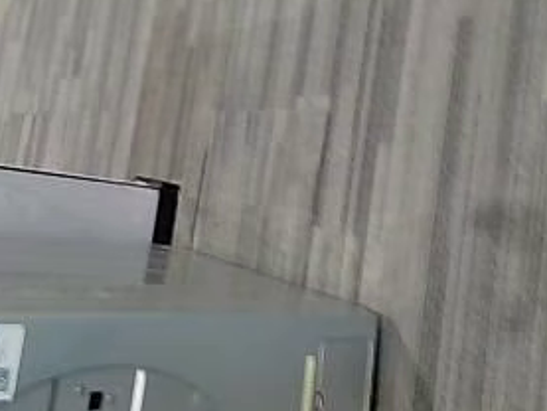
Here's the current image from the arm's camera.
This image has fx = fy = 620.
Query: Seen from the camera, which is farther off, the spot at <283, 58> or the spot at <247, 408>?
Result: spot at <283, 58>
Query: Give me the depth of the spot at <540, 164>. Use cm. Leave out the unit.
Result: 74.7
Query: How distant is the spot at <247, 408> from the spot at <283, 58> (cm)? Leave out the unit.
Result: 60.2
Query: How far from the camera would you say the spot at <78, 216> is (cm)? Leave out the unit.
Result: 116.4
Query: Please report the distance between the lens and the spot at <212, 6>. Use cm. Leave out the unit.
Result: 126.7
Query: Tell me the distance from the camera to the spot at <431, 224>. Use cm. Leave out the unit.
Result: 82.5
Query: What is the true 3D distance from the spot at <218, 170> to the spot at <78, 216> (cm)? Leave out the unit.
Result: 28.7
